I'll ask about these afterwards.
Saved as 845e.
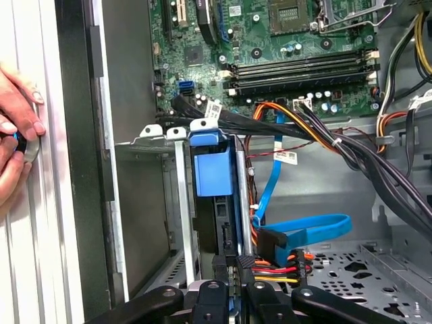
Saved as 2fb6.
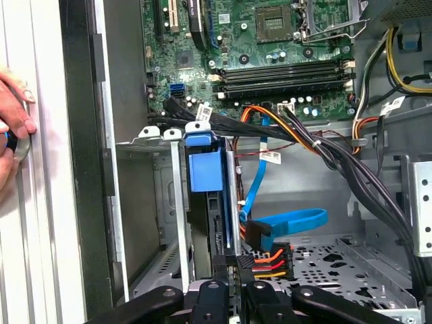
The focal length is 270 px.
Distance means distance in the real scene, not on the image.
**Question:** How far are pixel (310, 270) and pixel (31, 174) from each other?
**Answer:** around 37.5 cm

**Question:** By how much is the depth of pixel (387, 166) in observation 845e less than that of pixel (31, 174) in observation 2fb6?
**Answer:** 15.0 cm

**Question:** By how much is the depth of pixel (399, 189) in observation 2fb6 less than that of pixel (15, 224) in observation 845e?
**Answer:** 5.8 cm

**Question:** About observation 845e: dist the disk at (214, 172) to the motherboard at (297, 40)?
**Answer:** around 21.3 cm

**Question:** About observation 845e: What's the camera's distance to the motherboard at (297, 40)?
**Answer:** around 29.5 cm

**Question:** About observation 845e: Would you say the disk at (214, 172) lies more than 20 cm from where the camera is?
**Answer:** no

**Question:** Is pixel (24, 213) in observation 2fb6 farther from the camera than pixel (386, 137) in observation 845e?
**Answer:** yes

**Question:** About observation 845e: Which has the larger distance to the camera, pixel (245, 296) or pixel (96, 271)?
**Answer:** pixel (96, 271)

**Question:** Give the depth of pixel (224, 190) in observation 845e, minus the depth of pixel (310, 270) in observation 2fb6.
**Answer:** -9.5 cm

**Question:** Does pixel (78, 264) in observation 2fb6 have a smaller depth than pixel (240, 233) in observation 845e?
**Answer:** no

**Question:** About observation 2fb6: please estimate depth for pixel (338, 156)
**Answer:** around 25.4 cm

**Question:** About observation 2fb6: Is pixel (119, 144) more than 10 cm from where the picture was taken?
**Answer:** yes

